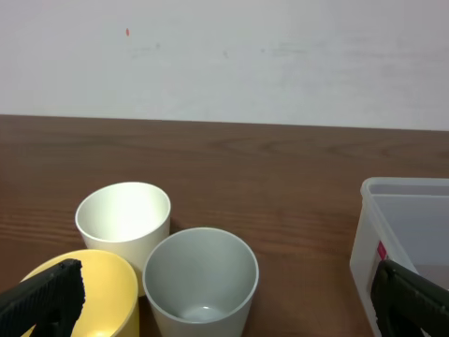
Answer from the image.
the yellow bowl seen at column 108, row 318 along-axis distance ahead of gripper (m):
0.09
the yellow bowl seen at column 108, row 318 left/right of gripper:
left
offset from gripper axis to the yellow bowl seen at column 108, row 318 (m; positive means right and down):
[-0.09, 0.14]
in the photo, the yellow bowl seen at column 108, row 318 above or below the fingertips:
below
